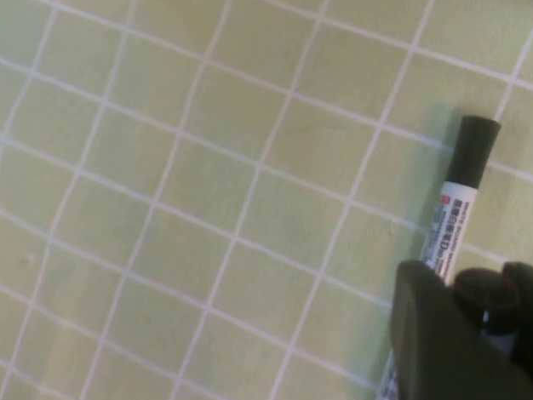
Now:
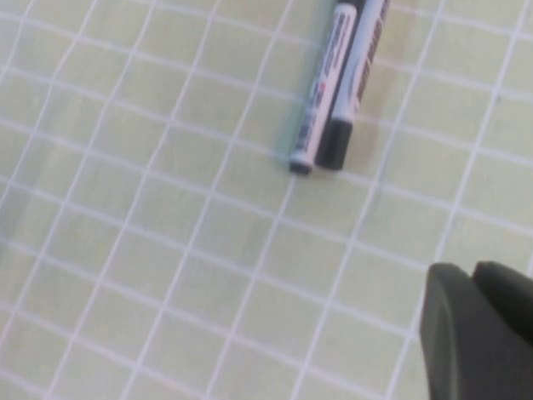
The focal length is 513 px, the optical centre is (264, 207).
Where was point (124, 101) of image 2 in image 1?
[151, 278]
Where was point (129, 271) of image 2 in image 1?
out of view
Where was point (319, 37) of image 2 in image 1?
[416, 219]
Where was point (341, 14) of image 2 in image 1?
[457, 201]
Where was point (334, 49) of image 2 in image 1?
[441, 255]
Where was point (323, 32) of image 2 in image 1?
[422, 211]
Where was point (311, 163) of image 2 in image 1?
out of view
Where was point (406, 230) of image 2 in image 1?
out of view
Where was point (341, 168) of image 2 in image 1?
out of view
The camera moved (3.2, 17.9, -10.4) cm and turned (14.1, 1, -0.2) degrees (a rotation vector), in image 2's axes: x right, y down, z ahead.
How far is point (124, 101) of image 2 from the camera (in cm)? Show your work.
In image 1: (151, 278)
Lens distortion: small
Without the rotation = (151, 278) rotated by (-14.1, -1, 0.2) degrees = (133, 414)
Parallax in y = 414 - 101 = 313 px
Pixels from centre = 414 - 207 = 207 px
Depth = (focal length * move down - pixels from centre * move ahead) / parallax = (513 * 17.9 - 207 * (-10.4)) / 313 = (9182.7 - (-2152.8)) / 313 = 11335.5 / 313 = 36.2 cm
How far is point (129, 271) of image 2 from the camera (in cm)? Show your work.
In image 1: out of view, so can't triangulate
Depth by eye: about 33.3 cm
